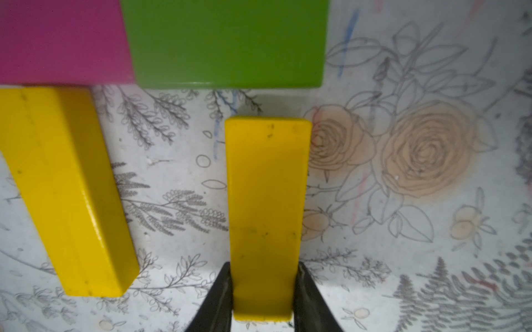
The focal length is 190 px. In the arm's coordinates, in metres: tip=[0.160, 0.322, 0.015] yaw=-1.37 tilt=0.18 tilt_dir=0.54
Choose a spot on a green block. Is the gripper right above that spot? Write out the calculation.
Green block: pixel (200, 43)
Going straight down, the gripper lands at: (264, 272)
Offset right in the picture ≈ -0.020 m
Offset up in the picture ≈ 0.093 m
Picture right, in the arm's axes = (cos(yaw), sin(yaw)) = (cos(-1.37), sin(-1.37)) = (0.199, -0.980)
Picture up, in the arm's axes = (-sin(yaw), cos(yaw)) = (0.980, 0.199)
Move = offset right × picture right + offset up × picture up = -0.020 × (0.199, -0.980) + 0.093 × (0.980, 0.199) = (0.087, 0.038) m
Target = tip + move = (0.160, 0.322) + (0.087, 0.038) = (0.247, 0.360) m
Distance to move = √(0.087² + 0.038²) = 0.095 m
Lined up (within 0.02 m)? 0.095 ≥ 0.02, so no
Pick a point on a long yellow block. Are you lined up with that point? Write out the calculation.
Long yellow block: pixel (52, 147)
Going straight down, the gripper lands at: (264, 272)
Offset right in the picture ≈ -0.079 m
Offset up in the picture ≈ 0.062 m
Picture right, in the arm's axes = (cos(yaw), sin(yaw)) = (cos(-1.37), sin(-1.37)) = (0.199, -0.980)
Picture up, in the arm's axes = (-sin(yaw), cos(yaw)) = (0.980, 0.199)
Move = offset right × picture right + offset up × picture up = -0.079 × (0.199, -0.980) + 0.062 × (0.980, 0.199) = (0.045, 0.090) m
Target = tip + move = (0.160, 0.322) + (0.045, 0.090) = (0.205, 0.412) m
Distance to move = √(0.045² + 0.090²) = 0.101 m
Lined up (within 0.02 m)? 0.101 ≥ 0.02, so no
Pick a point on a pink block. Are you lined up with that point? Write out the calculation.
Pink block: pixel (63, 42)
Going straight down, the gripper lands at: (264, 272)
Offset right in the picture ≈ -0.063 m
Offset up in the picture ≈ 0.093 m
Picture right, in the arm's axes = (cos(yaw), sin(yaw)) = (cos(-1.37), sin(-1.37)) = (0.199, -0.980)
Picture up, in the arm's axes = (-sin(yaw), cos(yaw)) = (0.980, 0.199)
Move = offset right × picture right + offset up × picture up = -0.063 × (0.199, -0.980) + 0.093 × (0.980, 0.199) = (0.079, 0.080) m
Target = tip + move = (0.160, 0.322) + (0.079, 0.080) = (0.239, 0.402) m
Distance to move = √(0.079² + 0.080²) = 0.112 m
Lined up (within 0.02 m)? 0.112 ≥ 0.02, so no
